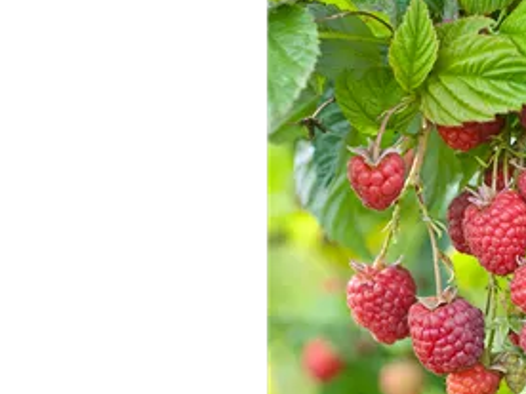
(1) Tell me the distance from the viewpoint to the raspberry cluster. Roughly is fine.
Solution: Around 577 millimetres.
(2) depth of the raspberry at <498, 231>
Roughly is fine.
Solution: Around 573 millimetres.
